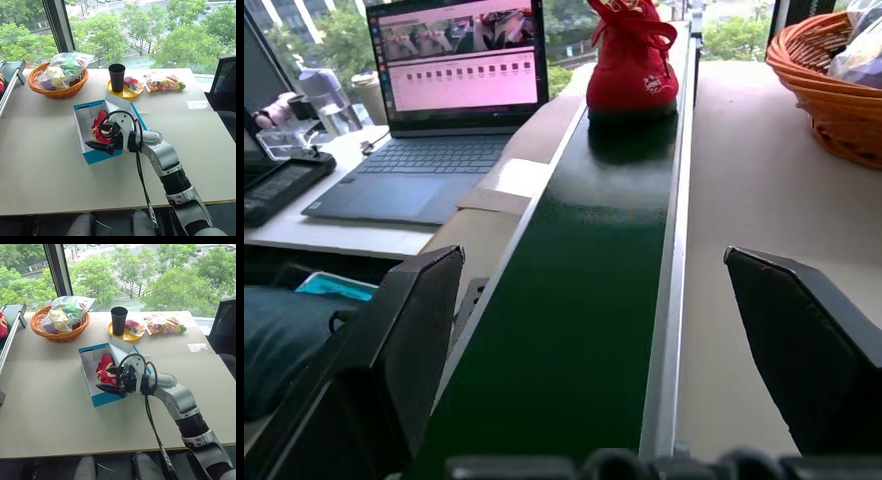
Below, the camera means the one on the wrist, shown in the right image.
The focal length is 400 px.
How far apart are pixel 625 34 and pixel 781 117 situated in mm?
227

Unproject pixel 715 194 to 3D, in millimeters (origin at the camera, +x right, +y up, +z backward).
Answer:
(125, 38, -321)

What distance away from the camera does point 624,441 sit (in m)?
0.119

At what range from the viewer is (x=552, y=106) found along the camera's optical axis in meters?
0.527

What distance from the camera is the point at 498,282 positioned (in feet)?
0.607

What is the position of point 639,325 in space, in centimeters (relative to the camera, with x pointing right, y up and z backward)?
(2.9, -3.2, -14.9)

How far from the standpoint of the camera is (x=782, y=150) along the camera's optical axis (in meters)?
0.361

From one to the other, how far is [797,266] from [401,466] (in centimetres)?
8.4

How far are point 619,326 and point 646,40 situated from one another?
221mm

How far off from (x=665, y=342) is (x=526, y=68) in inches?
23.56

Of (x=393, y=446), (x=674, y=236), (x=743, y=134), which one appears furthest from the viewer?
(x=743, y=134)

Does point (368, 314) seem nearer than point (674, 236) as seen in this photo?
Yes

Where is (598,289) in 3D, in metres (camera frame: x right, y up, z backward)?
(0.015, -0.021, -0.166)

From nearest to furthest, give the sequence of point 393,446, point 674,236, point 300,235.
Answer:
point 393,446, point 674,236, point 300,235

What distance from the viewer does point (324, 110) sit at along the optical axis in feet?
2.421

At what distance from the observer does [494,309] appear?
0.564 ft

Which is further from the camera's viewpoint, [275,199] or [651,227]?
[275,199]

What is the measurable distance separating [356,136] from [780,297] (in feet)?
3.008

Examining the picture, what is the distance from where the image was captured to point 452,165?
63.8 cm

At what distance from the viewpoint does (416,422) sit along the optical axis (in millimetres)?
69

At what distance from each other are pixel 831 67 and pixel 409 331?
40.7 centimetres

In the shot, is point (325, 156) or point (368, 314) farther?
point (325, 156)

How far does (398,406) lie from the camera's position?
6.3 centimetres
